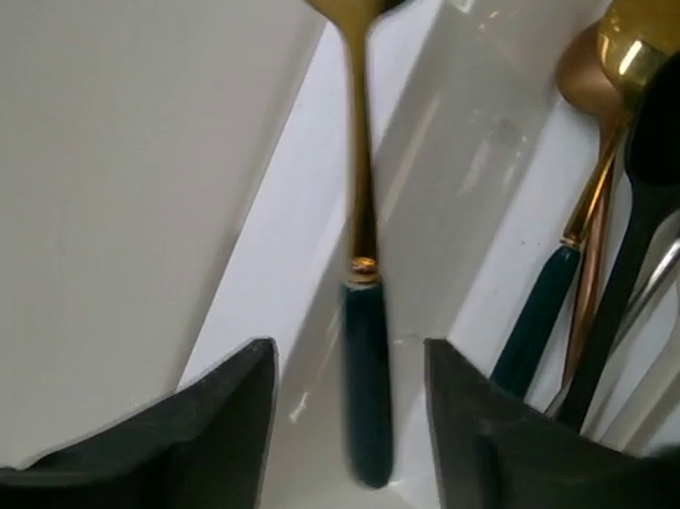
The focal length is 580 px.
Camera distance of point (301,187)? Approximately 12.8 in.
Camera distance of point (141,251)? Approximately 12.6 in.
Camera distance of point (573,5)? Approximately 8.1 in.
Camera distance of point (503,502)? Approximately 2.4 in.
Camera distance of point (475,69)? Approximately 7.4 in.
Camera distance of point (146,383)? Approximately 14.2 in.
